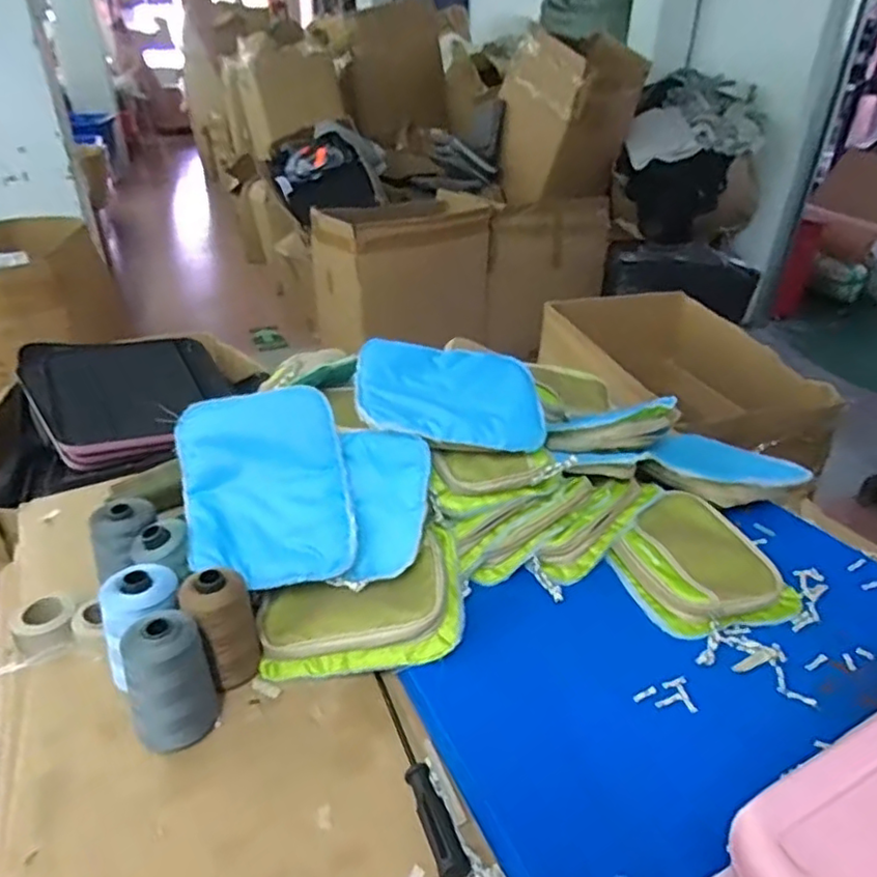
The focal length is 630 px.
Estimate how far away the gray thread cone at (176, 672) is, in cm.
54.8
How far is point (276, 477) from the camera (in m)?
0.668
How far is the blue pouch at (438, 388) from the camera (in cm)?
77.5
